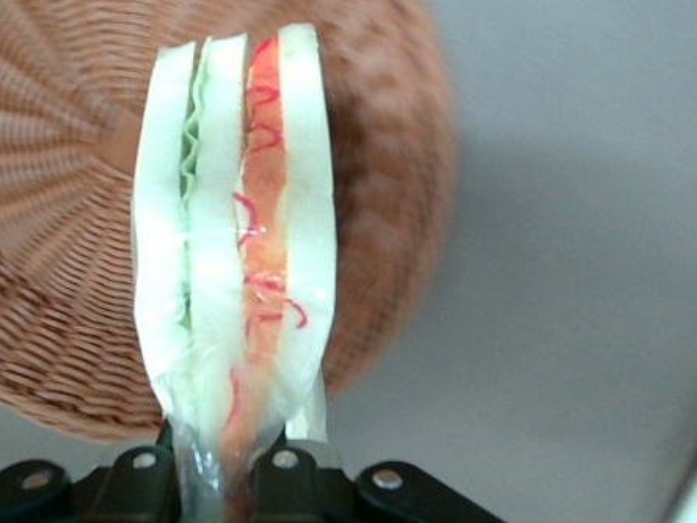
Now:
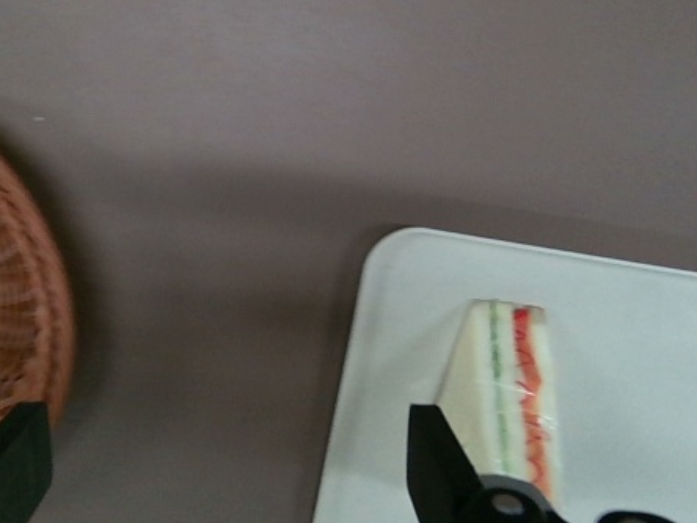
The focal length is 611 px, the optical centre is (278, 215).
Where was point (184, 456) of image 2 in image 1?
[510, 404]
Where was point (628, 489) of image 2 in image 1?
out of view
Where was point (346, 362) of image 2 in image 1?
out of view
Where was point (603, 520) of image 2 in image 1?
on the gripper
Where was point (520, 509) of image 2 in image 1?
on the gripper
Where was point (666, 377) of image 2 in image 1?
out of view
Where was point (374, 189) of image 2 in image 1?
out of view
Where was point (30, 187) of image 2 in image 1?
hidden
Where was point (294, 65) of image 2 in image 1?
out of view
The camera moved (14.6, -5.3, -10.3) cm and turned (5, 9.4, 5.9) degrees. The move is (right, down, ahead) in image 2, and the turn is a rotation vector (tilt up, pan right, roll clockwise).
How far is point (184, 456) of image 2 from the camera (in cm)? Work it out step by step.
Match in image 1: (510, 404)
Lens distortion: small
Corrected for the turn = (510, 404) rotated by (-5, -9.4, -5.9) degrees = (426, 433)
Disparity in x = 426 − 184 = 242 px
Pixels from centre = 426 − 278 = 148 px
Depth = (focal length × move right − pixels from centre × move ahead) / disparity = (611 × 14.6 − 148 × (-10.3)) / 242 = (8920.6 − (-1524.4)) / 242 = 10445 / 242 = 43.2 cm
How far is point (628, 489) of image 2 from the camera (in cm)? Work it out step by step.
Match in image 1: out of view, so can't triangulate
Depth by eye ≈ 43.6 cm
